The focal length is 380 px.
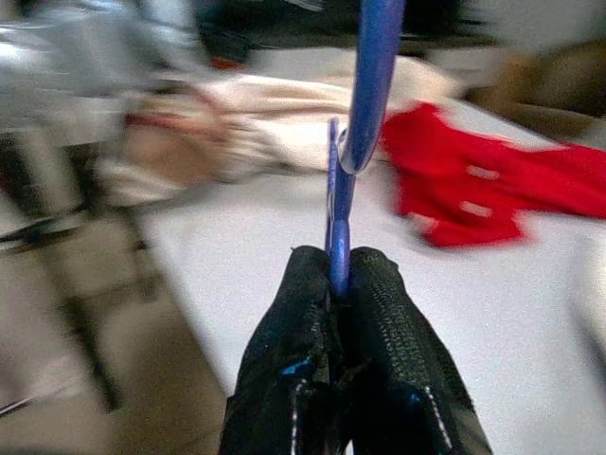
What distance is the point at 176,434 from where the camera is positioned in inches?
32.80

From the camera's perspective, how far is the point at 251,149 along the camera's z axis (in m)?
0.467

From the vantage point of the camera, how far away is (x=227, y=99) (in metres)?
0.474

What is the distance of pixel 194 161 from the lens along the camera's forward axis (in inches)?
16.23

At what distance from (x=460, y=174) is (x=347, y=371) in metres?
0.382

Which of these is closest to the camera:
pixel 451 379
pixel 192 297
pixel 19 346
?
pixel 451 379

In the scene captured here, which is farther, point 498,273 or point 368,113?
point 498,273

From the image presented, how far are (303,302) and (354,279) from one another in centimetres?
1.6

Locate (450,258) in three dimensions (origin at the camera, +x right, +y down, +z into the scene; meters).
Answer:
(0.148, 0.035, 0.380)

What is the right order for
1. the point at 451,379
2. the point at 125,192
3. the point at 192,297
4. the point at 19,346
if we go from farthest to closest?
the point at 19,346 > the point at 125,192 > the point at 192,297 > the point at 451,379

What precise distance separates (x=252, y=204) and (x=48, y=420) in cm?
77.5

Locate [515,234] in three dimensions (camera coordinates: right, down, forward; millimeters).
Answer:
(227, 13, 404)

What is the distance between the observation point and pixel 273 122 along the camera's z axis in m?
0.505

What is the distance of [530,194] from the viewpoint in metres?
0.444

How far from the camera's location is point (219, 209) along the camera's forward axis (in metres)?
0.409

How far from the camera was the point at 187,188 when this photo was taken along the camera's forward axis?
432 millimetres

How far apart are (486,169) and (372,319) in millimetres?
392

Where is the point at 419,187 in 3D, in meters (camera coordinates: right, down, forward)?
(0.130, -0.038, 0.417)

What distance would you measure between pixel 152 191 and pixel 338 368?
0.372 meters

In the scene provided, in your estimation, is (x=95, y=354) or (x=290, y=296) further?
(x=95, y=354)

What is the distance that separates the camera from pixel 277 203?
1.404 feet

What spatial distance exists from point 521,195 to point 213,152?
35.2 centimetres
